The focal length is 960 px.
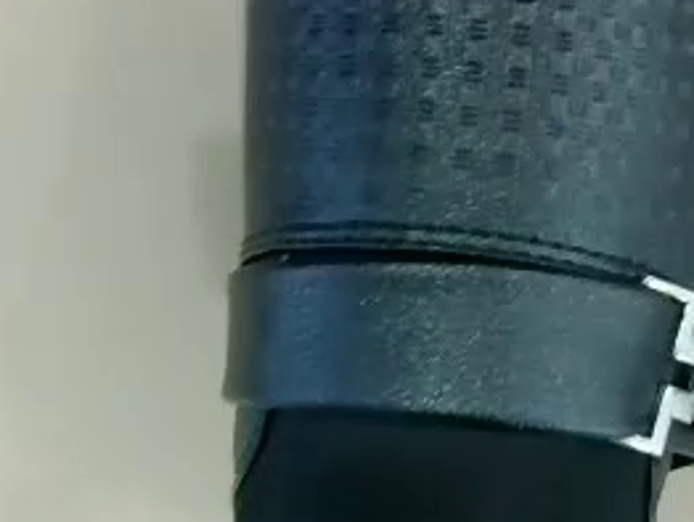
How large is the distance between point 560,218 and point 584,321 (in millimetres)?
14

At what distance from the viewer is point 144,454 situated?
0.266 m

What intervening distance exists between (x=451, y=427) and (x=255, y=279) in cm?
3.5

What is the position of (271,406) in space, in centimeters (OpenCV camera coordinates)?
(-1.0, 2.0, 13.4)

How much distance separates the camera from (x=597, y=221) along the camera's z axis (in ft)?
0.419

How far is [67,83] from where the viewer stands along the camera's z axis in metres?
0.210

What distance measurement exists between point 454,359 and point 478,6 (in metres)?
0.047

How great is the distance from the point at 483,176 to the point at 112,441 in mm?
175

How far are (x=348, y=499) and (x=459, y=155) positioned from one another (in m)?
0.050

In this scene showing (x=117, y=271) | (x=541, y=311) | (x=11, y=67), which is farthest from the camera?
(x=117, y=271)

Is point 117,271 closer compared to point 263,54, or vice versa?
point 263,54

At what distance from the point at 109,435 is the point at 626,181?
0.183m

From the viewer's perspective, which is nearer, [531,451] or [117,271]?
[531,451]

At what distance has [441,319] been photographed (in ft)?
0.411

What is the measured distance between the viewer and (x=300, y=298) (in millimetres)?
132

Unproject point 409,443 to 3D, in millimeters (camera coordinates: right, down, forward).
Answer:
(9, 25, 129)

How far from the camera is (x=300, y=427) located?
133mm

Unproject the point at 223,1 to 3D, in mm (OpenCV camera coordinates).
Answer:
(-25, -54, 195)

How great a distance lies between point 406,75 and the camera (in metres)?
0.128

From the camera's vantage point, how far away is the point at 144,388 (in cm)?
25.3

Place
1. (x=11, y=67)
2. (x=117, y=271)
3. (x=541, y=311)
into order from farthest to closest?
(x=117, y=271) → (x=11, y=67) → (x=541, y=311)

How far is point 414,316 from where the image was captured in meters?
0.126

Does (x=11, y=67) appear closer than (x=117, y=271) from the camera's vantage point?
Yes
